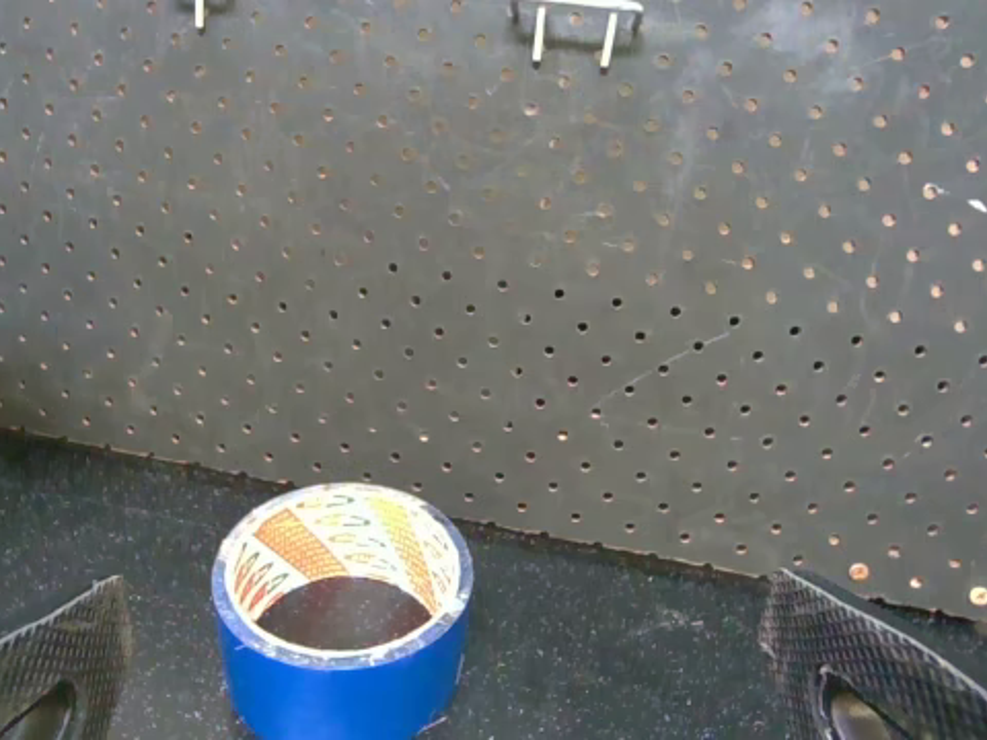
The tape roll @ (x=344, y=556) is located 19.9 cm from the end effector's fingertips.
